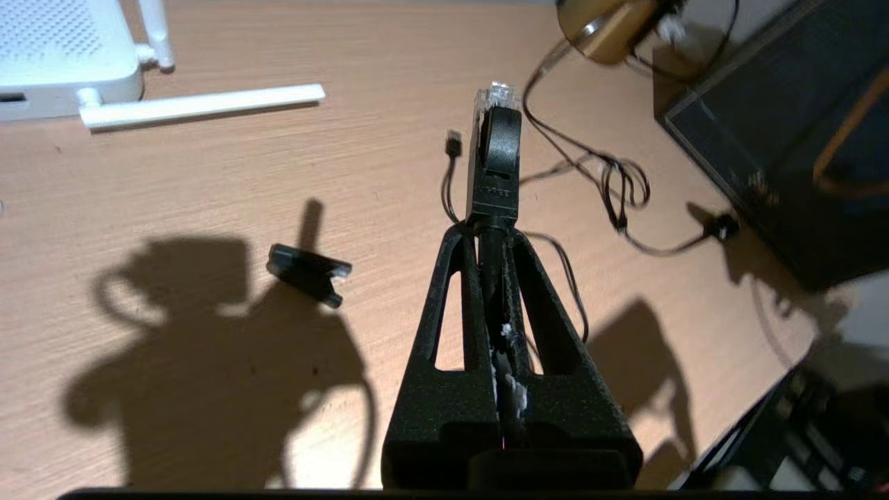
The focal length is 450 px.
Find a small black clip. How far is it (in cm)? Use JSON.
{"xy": [301, 268], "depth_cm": 34.7}
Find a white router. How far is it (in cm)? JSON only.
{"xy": [72, 60], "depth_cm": 32.6}
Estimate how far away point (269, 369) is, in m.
0.334
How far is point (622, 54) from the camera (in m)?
0.631
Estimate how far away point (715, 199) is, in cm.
62.9
